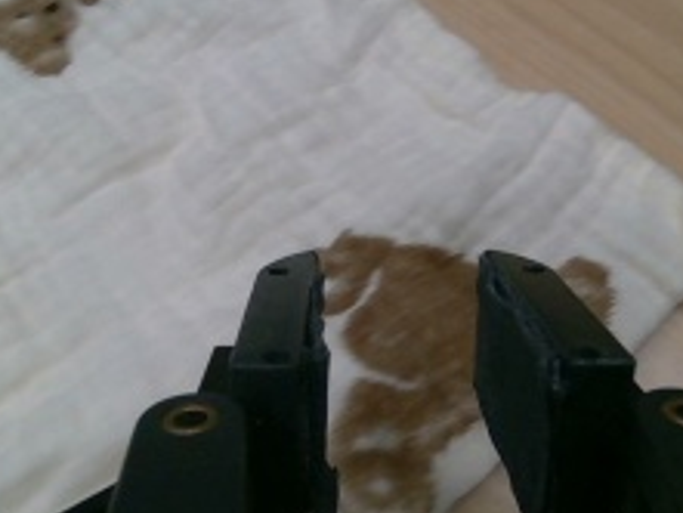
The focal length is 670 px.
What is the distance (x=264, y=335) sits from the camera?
0.078 metres

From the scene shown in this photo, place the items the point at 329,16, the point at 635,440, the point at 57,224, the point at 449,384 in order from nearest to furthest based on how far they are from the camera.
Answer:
1. the point at 635,440
2. the point at 449,384
3. the point at 57,224
4. the point at 329,16

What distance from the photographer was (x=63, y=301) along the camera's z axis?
16.1cm

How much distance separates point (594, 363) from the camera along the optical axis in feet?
0.227

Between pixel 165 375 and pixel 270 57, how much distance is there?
9.7 centimetres

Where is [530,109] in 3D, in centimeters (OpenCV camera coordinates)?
(5.0, -3.9, 17.9)

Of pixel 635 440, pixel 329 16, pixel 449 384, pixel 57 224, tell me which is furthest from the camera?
pixel 329 16

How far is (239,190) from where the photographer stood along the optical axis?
0.173 meters

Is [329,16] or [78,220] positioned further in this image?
[329,16]

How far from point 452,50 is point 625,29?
0.050 m

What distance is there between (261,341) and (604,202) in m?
0.117

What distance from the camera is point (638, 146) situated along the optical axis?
0.171 meters

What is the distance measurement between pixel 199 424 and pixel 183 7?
0.557 ft

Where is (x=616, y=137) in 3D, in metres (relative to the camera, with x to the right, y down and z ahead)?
(0.071, -0.031, 0.173)

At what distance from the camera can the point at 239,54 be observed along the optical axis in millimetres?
196

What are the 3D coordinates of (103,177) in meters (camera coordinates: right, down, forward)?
(-0.063, -0.021, 0.177)

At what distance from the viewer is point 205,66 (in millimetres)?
194

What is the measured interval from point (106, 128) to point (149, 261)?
0.046 metres

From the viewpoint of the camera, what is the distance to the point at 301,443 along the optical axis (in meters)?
0.071

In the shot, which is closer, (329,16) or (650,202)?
(650,202)

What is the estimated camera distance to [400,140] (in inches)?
6.97

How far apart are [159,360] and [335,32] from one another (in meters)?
0.107

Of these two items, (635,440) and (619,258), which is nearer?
(635,440)
